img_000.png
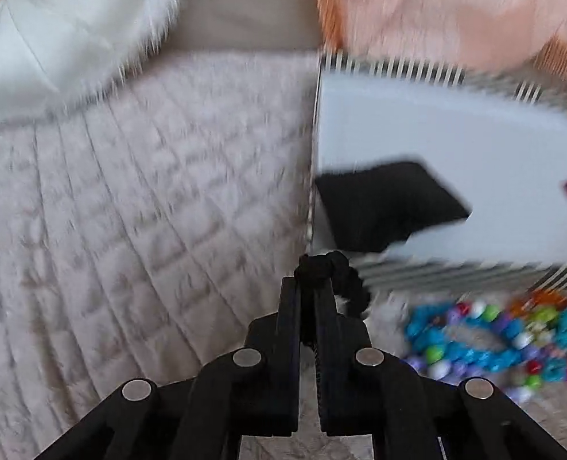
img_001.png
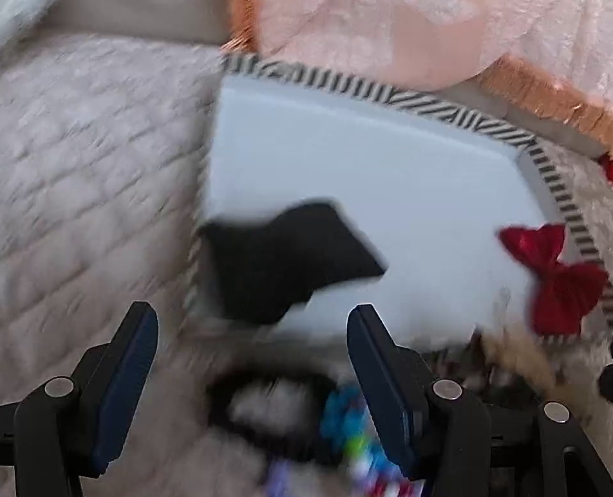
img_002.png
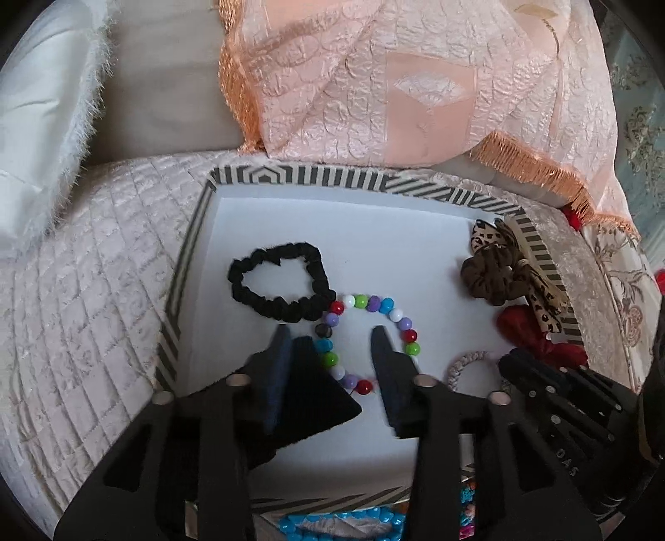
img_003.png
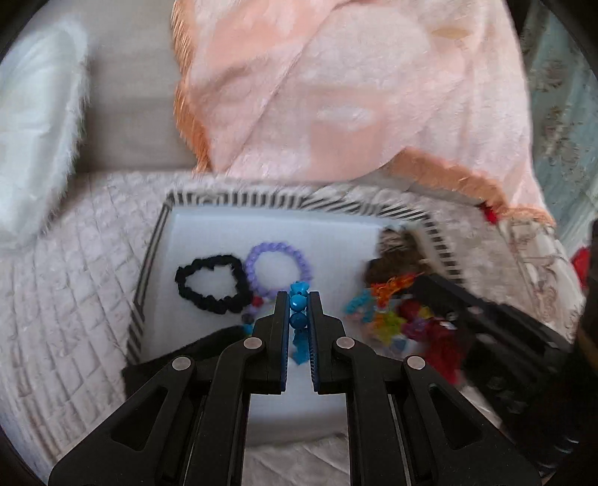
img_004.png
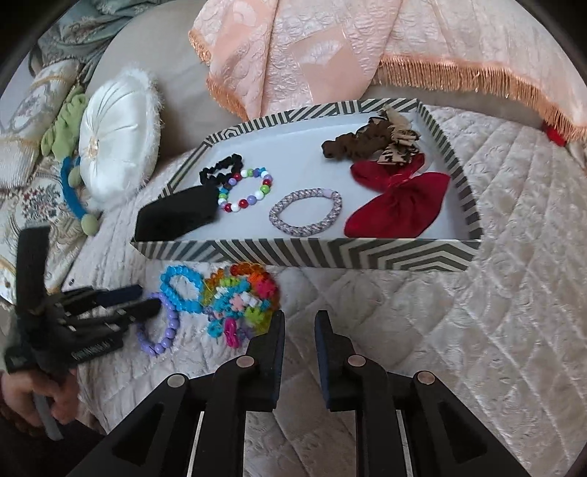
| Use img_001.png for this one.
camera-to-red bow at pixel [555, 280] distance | 27.0 centimetres |
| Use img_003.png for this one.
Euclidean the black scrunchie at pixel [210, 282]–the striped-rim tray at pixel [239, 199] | 9.3 centimetres |
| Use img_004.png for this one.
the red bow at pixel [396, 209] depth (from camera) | 14.1 centimetres |
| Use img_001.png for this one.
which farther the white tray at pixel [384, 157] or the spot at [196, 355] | the white tray at pixel [384, 157] |
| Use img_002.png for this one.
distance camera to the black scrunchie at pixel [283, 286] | 17.4 centimetres |
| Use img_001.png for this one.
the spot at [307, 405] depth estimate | 18.3 centimetres |
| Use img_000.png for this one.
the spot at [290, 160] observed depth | 27.0 centimetres |
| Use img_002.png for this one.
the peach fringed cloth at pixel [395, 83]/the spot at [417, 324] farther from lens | the peach fringed cloth at pixel [395, 83] |
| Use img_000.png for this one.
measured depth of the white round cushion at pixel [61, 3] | 24.4 centimetres |
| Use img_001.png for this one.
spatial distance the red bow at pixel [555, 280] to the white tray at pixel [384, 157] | 17.3 centimetres |
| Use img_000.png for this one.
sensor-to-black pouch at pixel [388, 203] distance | 18.2 centimetres |
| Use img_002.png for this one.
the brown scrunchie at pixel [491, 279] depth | 18.1 centimetres |
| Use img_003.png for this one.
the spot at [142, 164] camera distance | 31.0 centimetres |
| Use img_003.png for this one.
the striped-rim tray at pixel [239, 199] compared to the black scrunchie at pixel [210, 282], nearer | the black scrunchie |
